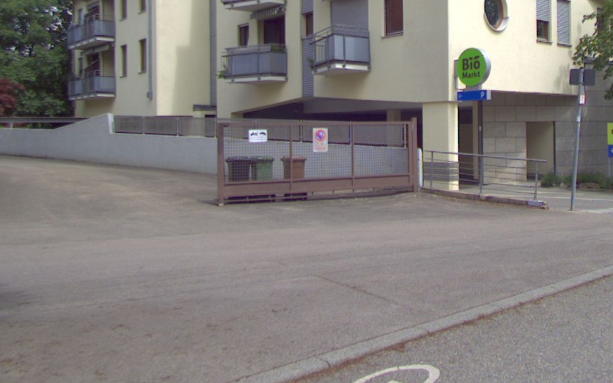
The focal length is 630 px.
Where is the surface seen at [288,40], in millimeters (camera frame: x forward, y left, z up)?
(22876, 667, 5360)

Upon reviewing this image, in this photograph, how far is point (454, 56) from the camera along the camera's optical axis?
16900 mm

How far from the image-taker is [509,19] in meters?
18.3

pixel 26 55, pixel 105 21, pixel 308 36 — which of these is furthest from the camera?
pixel 26 55

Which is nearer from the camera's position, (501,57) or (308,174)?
(308,174)

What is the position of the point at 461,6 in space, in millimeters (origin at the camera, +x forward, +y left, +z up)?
(16989, -4373, 4991)

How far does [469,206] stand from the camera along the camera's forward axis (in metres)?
12.8

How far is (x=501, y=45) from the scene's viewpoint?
59.7 ft

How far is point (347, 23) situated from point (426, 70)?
12.6ft

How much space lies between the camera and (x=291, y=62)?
74.8 feet

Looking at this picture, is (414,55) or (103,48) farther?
(103,48)

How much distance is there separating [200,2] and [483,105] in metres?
15.4

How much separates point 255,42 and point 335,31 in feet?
16.5

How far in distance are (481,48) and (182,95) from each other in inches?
658

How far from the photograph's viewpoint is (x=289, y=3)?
22703 mm

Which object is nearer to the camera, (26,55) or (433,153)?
(433,153)

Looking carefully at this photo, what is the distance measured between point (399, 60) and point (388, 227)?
9309 millimetres

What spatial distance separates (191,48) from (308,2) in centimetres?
923

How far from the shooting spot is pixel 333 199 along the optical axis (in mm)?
13642

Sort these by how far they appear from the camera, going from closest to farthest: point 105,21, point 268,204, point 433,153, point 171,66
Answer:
point 268,204
point 433,153
point 171,66
point 105,21

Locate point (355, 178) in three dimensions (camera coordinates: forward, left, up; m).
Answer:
(13.94, -1.11, 0.28)

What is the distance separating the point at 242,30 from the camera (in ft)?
85.0

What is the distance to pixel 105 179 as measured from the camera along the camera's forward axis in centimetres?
1670
